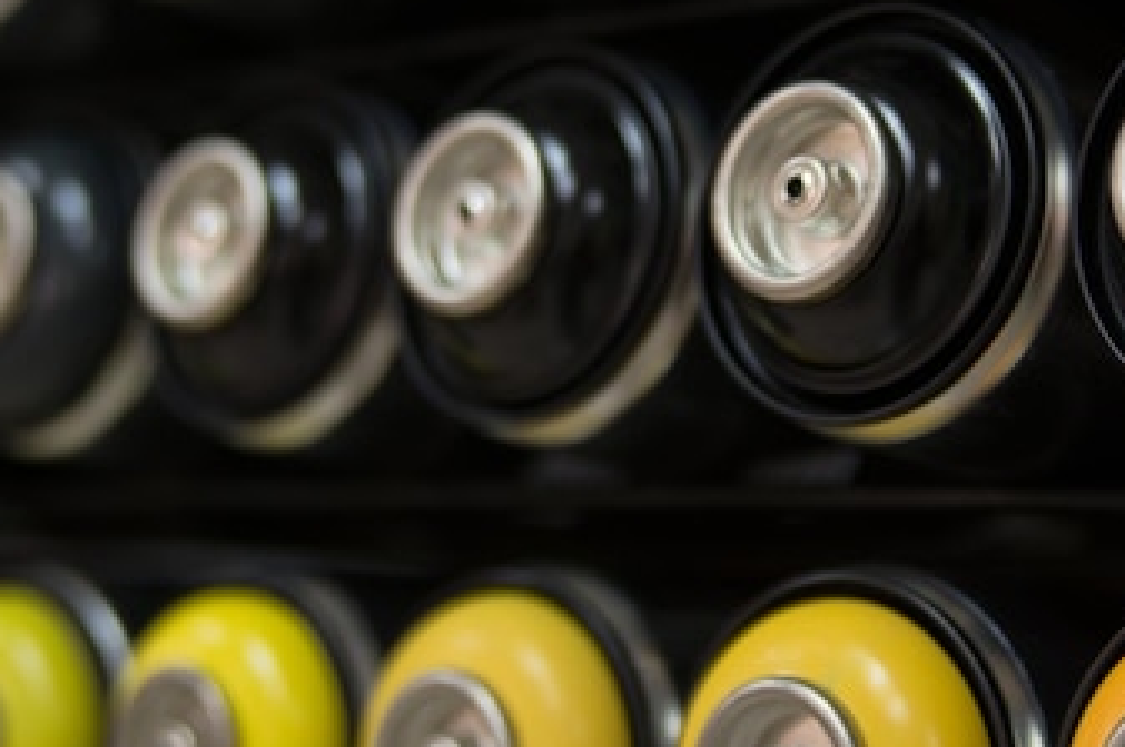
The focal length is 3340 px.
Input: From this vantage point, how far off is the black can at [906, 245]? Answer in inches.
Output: Depth: 19.0 inches.
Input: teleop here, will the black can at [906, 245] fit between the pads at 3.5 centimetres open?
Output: No.
